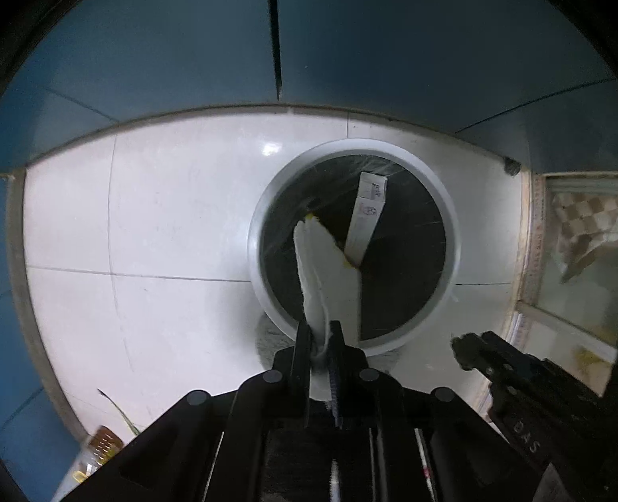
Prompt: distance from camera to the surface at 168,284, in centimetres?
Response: 31.8 cm

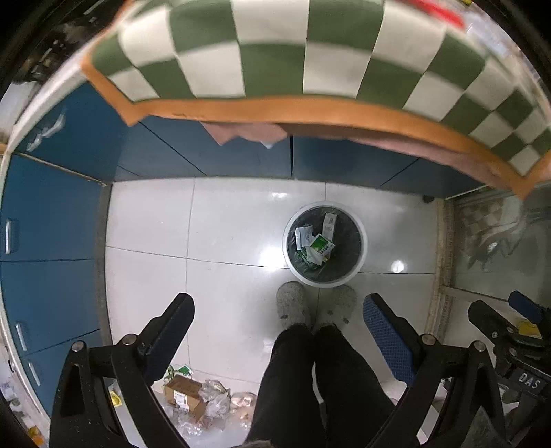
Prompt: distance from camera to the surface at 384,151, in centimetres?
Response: 46.0 cm

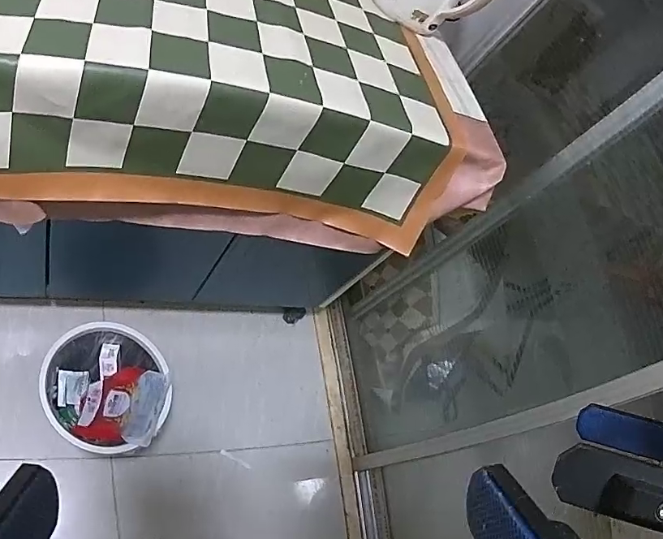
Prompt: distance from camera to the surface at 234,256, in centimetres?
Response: 101.5 cm

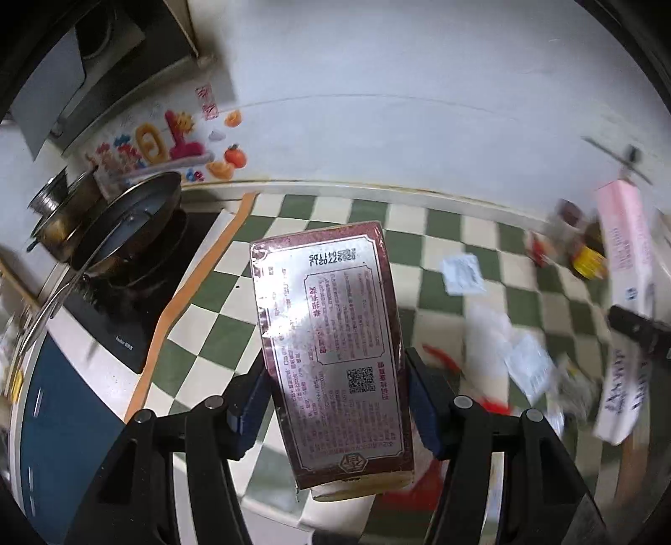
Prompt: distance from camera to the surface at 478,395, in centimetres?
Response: 26.3 cm

